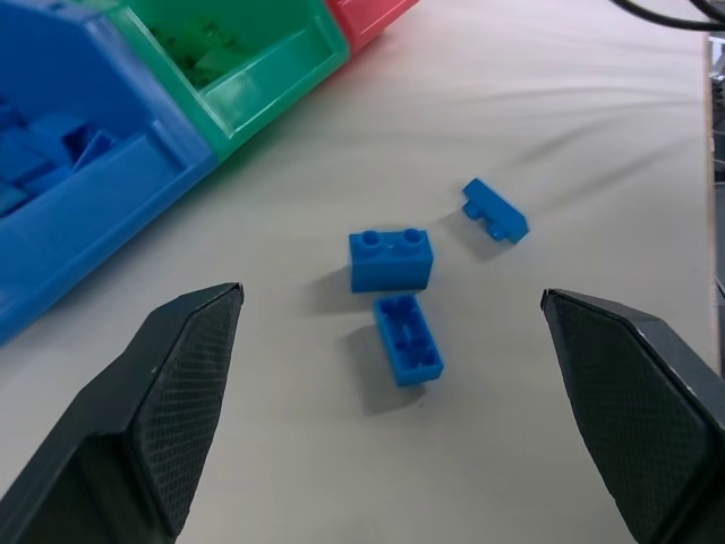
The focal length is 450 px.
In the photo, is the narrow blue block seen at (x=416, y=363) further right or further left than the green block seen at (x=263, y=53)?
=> right
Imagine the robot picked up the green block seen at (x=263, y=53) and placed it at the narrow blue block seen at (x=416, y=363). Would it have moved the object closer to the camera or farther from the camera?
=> closer
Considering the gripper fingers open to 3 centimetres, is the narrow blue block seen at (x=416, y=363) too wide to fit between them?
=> no
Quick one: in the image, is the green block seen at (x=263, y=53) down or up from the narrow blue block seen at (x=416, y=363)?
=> up
